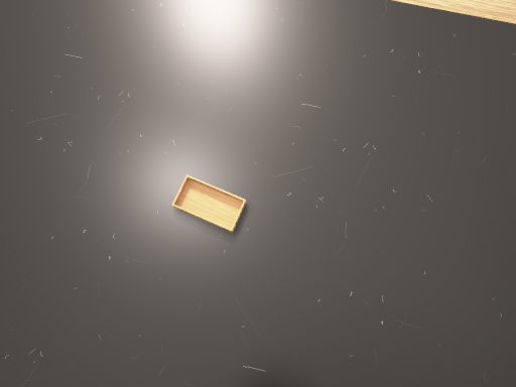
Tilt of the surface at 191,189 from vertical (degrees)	89
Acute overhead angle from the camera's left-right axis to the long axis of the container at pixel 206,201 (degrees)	23
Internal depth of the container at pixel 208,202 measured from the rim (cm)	1.0
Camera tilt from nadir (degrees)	13
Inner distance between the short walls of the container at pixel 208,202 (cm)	6.2
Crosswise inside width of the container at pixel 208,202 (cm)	3.1
